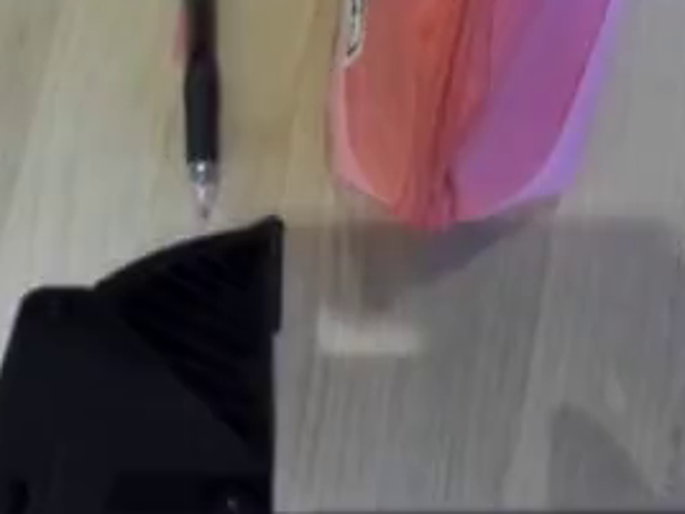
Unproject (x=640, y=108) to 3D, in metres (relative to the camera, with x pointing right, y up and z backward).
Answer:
(0.097, 0.049, -0.309)

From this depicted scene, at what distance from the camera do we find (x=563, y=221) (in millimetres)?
308

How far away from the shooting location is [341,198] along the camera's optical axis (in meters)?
0.31

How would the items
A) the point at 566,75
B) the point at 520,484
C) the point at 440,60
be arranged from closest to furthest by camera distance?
the point at 440,60 → the point at 566,75 → the point at 520,484

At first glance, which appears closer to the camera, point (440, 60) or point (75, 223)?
point (440, 60)

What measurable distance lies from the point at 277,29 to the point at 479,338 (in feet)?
0.41

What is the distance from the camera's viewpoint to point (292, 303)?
0.31 m

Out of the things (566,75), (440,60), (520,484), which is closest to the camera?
(440,60)

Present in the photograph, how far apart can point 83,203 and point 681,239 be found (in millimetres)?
198

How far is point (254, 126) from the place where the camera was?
12.45 inches

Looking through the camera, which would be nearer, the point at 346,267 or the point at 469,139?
the point at 469,139

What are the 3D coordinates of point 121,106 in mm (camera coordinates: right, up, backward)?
(-78, 53, -319)

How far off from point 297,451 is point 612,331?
0.352ft

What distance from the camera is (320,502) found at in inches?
11.98

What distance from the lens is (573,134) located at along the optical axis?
29.0 cm

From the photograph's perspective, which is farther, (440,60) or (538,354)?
(538,354)

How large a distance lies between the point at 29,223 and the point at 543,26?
0.606 ft

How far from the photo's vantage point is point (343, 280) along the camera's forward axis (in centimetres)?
30.9

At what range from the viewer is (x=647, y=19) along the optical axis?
1.023 feet

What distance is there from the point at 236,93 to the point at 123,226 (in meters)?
0.06

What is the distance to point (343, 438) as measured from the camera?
305mm

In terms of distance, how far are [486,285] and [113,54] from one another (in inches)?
5.96

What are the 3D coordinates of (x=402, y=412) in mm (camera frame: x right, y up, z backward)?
(19, -50, -305)
